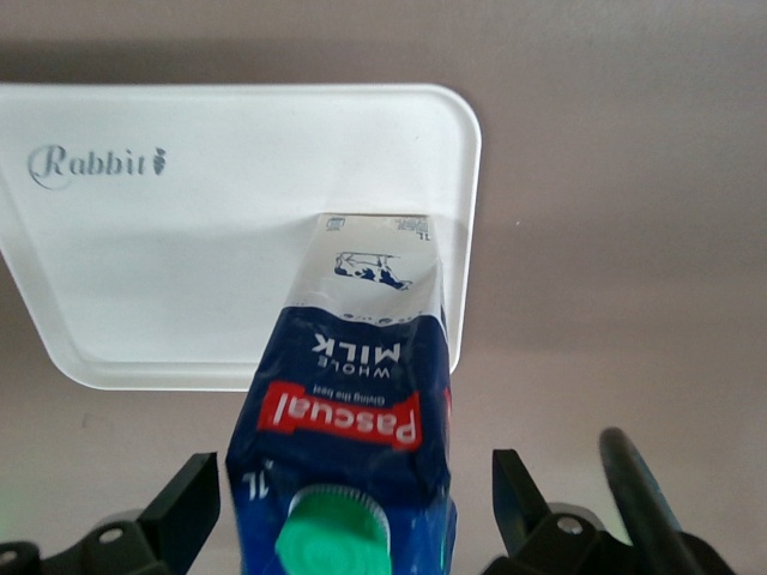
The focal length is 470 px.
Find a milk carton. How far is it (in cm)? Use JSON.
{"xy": [361, 395], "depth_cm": 15.6}
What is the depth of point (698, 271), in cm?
32.4
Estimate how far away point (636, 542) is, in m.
0.100
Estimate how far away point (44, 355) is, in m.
0.361
